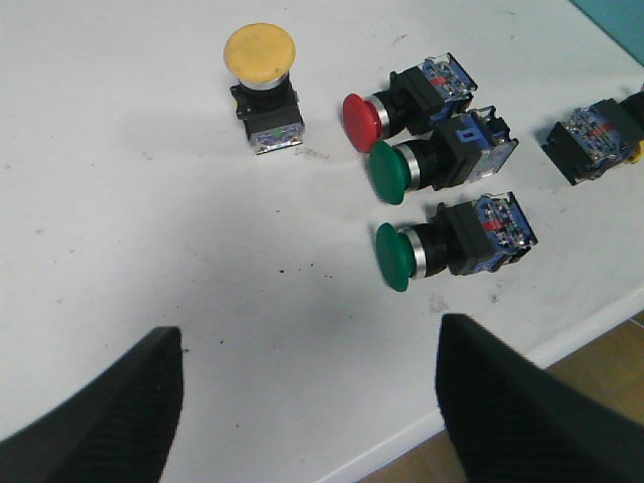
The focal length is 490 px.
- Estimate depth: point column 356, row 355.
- 260 mm
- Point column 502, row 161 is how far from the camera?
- 294 mm
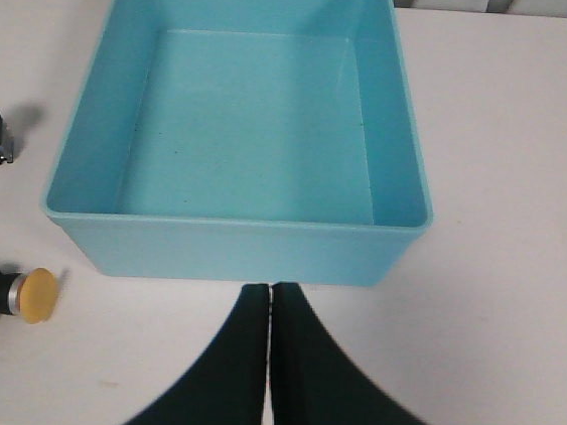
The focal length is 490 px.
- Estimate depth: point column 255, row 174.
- 432 mm
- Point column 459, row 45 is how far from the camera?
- 547 mm
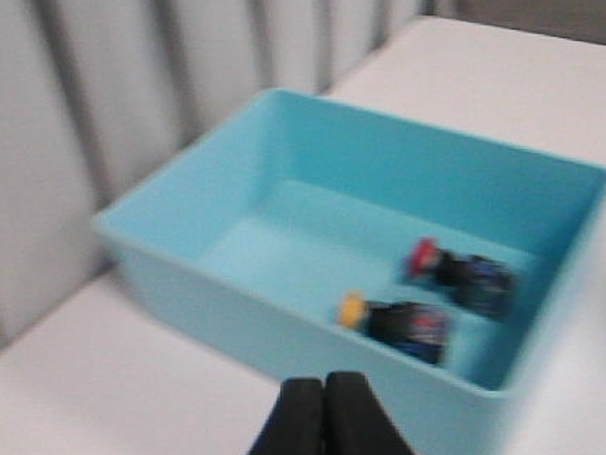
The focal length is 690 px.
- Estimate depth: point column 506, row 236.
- 563 mm
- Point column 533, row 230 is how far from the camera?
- 546 mm
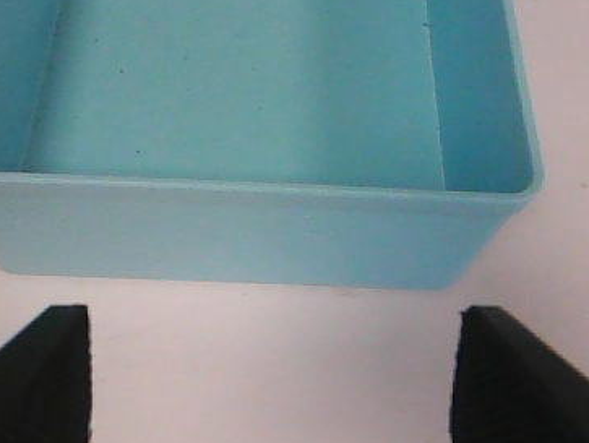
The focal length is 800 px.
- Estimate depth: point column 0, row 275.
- 379 mm
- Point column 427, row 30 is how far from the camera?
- 456 mm
